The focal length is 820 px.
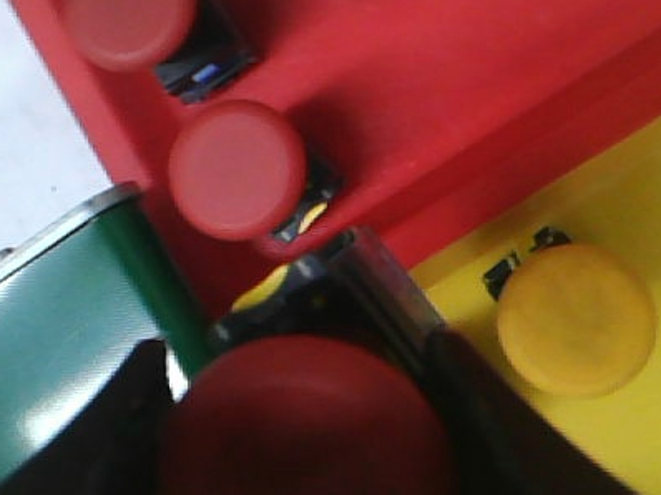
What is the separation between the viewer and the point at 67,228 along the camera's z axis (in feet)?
0.776

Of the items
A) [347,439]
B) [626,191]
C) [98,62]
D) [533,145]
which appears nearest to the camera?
[347,439]

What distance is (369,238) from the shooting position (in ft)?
0.423

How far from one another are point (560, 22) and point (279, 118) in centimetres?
11.7

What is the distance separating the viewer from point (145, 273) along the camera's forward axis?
239mm

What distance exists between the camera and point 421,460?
0.095 m

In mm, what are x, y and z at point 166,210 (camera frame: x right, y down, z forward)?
(-54, -12, 269)

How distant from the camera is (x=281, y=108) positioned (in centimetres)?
29.7

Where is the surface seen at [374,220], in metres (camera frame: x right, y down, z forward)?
(0.015, -0.009, 0.280)

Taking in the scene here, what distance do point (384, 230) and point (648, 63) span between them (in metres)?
0.096

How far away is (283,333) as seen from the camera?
0.390 feet

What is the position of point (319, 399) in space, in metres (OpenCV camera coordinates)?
(-0.001, 0.017, 0.095)

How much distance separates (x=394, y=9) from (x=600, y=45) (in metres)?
0.071

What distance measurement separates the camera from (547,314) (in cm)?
21.4

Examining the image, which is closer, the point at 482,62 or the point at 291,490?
the point at 291,490

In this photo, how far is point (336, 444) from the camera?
94mm

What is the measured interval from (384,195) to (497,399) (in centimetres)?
19.8

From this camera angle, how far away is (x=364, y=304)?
0.387ft

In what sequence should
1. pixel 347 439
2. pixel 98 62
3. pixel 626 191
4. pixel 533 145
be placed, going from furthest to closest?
pixel 626 191
pixel 533 145
pixel 98 62
pixel 347 439

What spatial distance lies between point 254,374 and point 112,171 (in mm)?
195

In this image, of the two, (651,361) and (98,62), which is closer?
(98,62)

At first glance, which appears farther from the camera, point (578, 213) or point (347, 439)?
point (578, 213)

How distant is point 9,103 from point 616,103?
22.2 cm
